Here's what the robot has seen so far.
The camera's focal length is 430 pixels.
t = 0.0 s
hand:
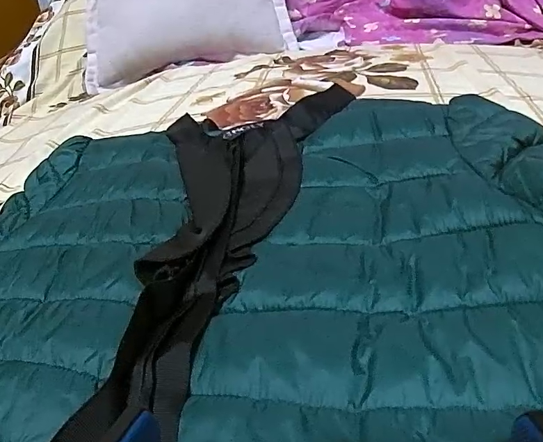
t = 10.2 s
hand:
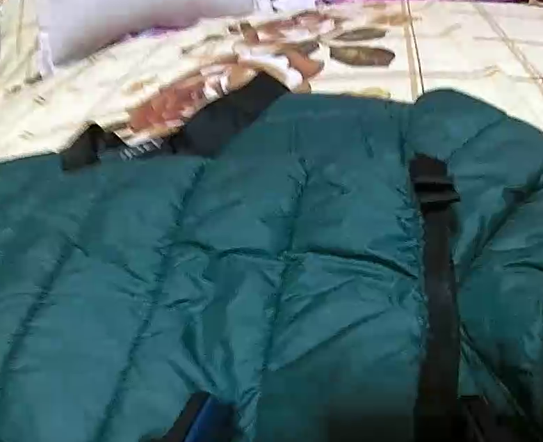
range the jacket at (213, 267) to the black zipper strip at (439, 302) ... 77 mm.
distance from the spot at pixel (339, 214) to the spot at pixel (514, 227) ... 62 mm.
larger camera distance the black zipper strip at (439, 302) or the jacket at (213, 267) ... The jacket.
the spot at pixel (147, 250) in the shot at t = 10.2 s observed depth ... 160 mm.
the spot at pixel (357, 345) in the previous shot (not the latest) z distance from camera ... 162 mm.
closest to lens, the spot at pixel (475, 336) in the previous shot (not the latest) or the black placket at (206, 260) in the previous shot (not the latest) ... The spot at pixel (475, 336) in the previous shot (not the latest).
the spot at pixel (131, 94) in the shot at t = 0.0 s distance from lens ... 639 mm.
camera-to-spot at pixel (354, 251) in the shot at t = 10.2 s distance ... 134 mm.
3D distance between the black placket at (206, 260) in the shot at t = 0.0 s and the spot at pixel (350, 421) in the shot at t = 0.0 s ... 116 mm.
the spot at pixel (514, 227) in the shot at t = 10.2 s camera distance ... 129 mm.
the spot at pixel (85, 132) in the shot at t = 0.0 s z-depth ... 545 mm.
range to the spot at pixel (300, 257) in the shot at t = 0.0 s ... 218 mm.
